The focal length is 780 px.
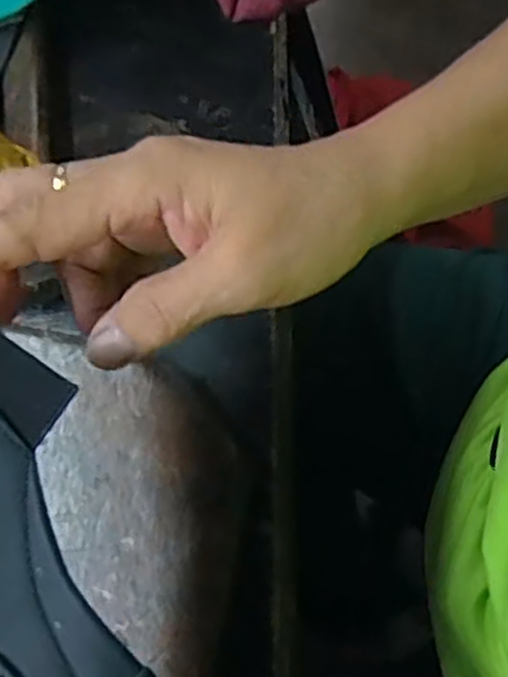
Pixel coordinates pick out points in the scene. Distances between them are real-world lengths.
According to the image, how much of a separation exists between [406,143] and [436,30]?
1023mm

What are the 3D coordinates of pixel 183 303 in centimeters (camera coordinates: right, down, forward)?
(-2.1, -1.1, 25.1)

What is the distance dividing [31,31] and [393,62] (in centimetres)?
80.1

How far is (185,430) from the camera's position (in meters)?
0.367

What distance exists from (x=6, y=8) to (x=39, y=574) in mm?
311

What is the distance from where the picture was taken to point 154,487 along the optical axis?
35.9 cm

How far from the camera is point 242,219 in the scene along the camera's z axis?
0.247m

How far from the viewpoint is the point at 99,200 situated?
24.9 cm

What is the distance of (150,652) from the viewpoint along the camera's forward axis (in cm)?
33.5

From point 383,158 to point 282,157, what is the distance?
1.45 inches

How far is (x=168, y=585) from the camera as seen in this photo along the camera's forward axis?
345 mm

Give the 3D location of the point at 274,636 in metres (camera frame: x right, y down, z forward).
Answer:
(0.011, 0.136, 0.355)

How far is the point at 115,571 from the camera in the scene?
348 mm

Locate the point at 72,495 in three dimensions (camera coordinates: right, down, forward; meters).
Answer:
(-0.080, 0.071, 0.364)

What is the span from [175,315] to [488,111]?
139mm

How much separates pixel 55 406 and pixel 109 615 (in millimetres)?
139

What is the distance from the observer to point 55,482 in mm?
366

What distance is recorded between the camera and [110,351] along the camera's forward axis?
26.6cm
